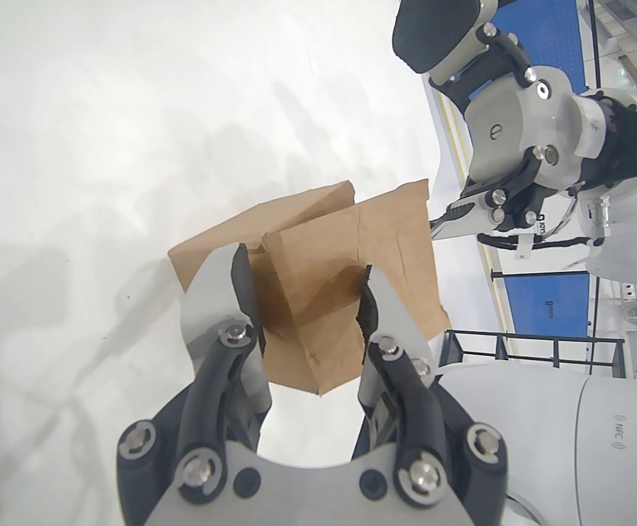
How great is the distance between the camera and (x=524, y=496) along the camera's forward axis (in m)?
0.324

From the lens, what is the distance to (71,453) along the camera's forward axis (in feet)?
0.386

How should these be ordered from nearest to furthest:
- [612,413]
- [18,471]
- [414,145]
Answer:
[18,471]
[612,413]
[414,145]

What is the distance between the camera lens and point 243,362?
3.17 inches

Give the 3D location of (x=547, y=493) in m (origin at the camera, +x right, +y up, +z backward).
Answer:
(0.261, -0.260, -0.305)

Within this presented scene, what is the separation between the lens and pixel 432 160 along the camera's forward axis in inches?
22.32

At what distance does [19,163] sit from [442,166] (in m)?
2.901

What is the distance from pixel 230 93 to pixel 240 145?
0.116 ft

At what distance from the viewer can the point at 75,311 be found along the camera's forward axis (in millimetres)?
125

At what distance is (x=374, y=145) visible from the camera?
378mm

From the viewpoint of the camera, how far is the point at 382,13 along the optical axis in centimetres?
42.2

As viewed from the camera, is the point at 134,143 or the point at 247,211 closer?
the point at 134,143

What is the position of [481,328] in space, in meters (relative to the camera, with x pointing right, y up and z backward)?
(1.805, -0.729, -3.231)

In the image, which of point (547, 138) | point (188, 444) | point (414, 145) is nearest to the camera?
point (188, 444)

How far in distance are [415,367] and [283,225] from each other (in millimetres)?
77

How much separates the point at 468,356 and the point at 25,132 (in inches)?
118.38

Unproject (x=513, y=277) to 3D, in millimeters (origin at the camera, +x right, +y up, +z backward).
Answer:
(2414, -174, -3623)

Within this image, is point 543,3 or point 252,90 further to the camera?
point 543,3

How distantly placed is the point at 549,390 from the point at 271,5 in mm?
527

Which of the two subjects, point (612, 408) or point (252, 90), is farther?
point (612, 408)

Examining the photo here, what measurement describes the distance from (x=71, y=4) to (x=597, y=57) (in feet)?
10.880

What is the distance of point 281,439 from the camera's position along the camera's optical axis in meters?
0.222

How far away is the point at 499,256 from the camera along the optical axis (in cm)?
360.6
